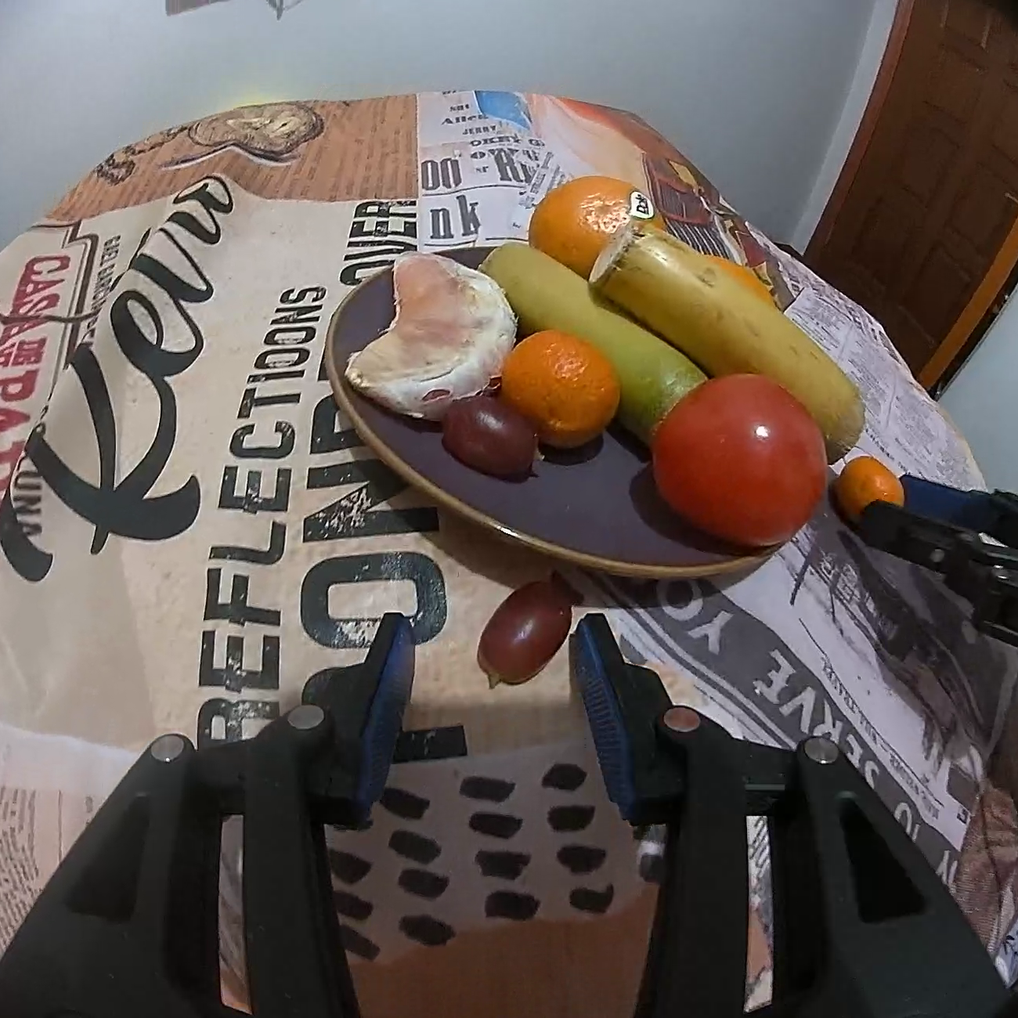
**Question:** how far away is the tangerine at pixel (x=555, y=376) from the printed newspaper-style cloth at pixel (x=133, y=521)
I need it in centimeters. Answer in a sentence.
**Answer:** The straight-line distance between the printed newspaper-style cloth at pixel (x=133, y=521) and the tangerine at pixel (x=555, y=376) is 14.5 cm.

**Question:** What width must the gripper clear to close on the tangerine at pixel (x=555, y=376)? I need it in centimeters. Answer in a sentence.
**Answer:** The real width of the tangerine at pixel (x=555, y=376) is roughly 3.6 cm.

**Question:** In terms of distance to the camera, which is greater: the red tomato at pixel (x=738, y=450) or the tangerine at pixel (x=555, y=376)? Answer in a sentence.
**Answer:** Ranking the red tomato at pixel (x=738, y=450) and the tangerine at pixel (x=555, y=376) by depth, the farther comes out as the tangerine.

